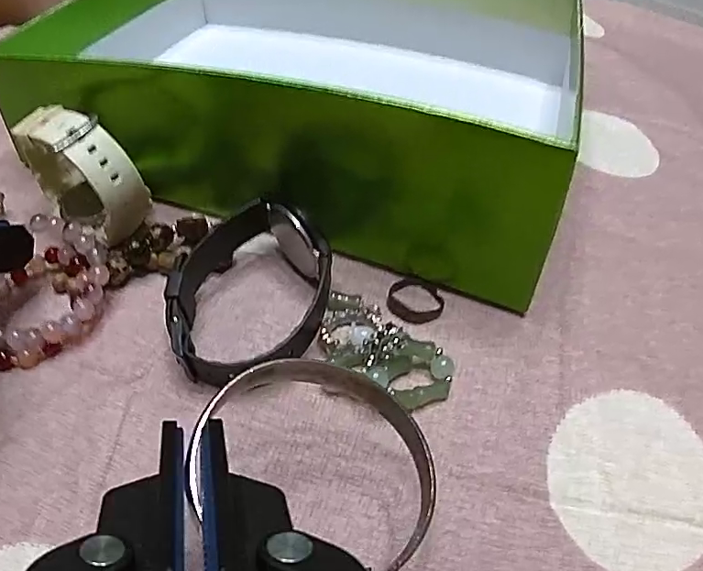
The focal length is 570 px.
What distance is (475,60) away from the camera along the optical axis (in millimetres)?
348

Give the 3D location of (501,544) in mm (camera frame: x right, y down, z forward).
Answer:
(49, 75, 153)

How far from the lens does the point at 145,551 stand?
0.079 m

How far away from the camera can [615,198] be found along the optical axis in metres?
0.265

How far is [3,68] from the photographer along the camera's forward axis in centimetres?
22.3

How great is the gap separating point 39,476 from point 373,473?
10.8 centimetres

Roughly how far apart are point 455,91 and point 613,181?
109 mm

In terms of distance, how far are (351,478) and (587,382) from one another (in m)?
0.094

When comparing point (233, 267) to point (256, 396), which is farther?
point (233, 267)

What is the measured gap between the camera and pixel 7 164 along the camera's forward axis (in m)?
0.278

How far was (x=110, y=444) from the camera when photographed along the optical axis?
6.61 inches

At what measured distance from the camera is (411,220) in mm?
202

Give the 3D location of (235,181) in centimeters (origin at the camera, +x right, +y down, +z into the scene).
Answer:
(-4.6, -4.2, 22.3)

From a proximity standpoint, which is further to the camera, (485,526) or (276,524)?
(485,526)

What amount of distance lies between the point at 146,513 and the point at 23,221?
0.213 meters

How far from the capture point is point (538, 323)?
0.210 m

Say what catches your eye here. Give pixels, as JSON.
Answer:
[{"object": "small dark ring", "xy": [416, 301]}, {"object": "silver bangle", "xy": [422, 460]}]

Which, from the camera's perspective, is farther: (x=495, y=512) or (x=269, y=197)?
(x=269, y=197)
